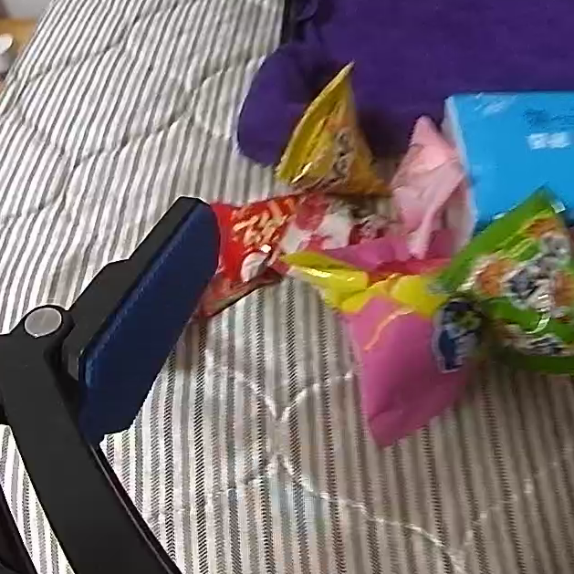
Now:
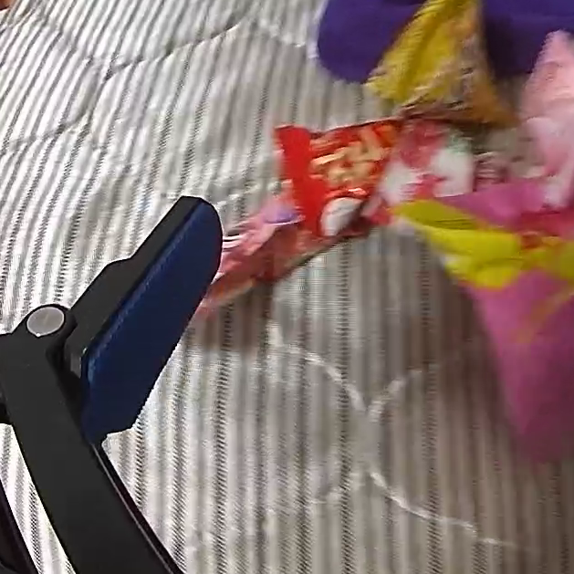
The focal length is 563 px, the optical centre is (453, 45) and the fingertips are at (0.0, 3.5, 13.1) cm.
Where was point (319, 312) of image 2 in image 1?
[242, 341]
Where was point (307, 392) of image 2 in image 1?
[233, 402]
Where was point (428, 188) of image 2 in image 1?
[315, 244]
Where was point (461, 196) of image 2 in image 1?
[339, 249]
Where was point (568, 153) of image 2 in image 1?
[423, 214]
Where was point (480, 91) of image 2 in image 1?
[357, 169]
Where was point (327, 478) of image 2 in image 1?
[250, 468]
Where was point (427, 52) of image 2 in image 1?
[310, 141]
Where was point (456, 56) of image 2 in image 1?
[333, 143]
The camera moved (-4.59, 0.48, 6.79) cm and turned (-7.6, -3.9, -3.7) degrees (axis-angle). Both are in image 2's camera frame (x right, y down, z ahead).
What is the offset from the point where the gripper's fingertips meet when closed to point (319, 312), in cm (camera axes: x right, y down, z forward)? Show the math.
In image 1: (242, 341)
Lens distortion: too large to triangulate
Depth by eye ≈ 20.2 cm
Right of the camera ≈ -5.3 cm
Down from the camera ≈ 10.7 cm
Offset = (right, down, depth) - fingertips = (-5.3, 10.7, 20.2) - (0.0, 3.5, 13.1) = (-5.3, 7.2, 7.1) cm
Is that point where the fingertips would close? no
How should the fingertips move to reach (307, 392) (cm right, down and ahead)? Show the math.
In image 1: (233, 402)
Lens distortion: too large to triangulate
Depth by eye ≈ 17.8 cm
Right of the camera ≈ -5.5 cm
Down from the camera ≈ 13.1 cm
Offset = (right, down, depth) - fingertips = (-5.5, 13.1, 17.8) - (0.0, 3.5, 13.1) = (-5.5, 9.6, 4.7) cm
Is that point where the fingertips would close? no
